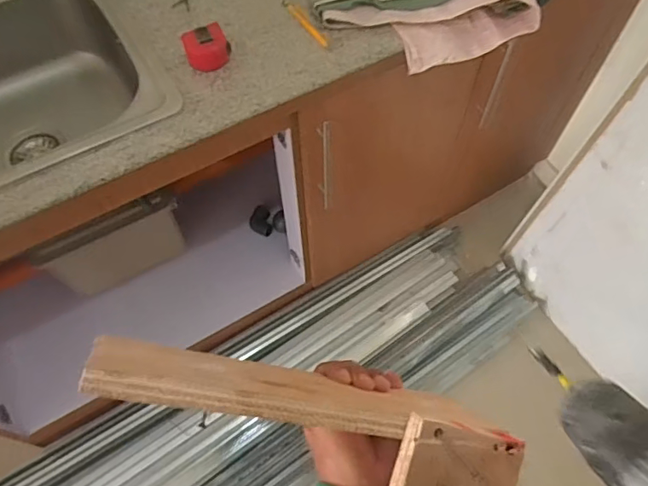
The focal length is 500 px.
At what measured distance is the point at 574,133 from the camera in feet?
4.749

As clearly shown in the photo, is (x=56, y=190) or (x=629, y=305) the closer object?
(x=56, y=190)

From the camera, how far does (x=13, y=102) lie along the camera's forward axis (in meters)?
0.898

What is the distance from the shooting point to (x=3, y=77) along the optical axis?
37.51 inches

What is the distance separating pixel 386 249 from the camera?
4.695ft

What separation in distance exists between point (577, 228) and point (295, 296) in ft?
2.393

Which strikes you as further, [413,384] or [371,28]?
[413,384]

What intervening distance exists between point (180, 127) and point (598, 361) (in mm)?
1229

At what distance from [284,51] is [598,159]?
77.7cm

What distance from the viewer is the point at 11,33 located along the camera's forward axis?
95.5 centimetres

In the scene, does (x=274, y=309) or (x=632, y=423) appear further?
(x=274, y=309)

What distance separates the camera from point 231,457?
1207mm

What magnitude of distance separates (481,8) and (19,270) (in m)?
1.290

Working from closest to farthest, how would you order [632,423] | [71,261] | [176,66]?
1. [632,423]
2. [176,66]
3. [71,261]

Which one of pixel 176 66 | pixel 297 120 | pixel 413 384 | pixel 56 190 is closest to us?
pixel 56 190

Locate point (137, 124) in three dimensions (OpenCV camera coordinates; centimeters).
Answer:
(-25.3, -16.1, 68.3)

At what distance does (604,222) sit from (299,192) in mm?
730

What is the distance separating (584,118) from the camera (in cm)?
139.6

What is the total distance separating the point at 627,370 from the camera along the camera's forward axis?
1272mm

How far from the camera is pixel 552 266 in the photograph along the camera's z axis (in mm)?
1353

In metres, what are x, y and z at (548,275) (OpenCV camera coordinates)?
(0.615, 0.090, 1.378)

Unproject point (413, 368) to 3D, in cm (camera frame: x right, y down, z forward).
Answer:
(24.0, 33.6, 134.4)

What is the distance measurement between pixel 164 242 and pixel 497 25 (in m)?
0.934
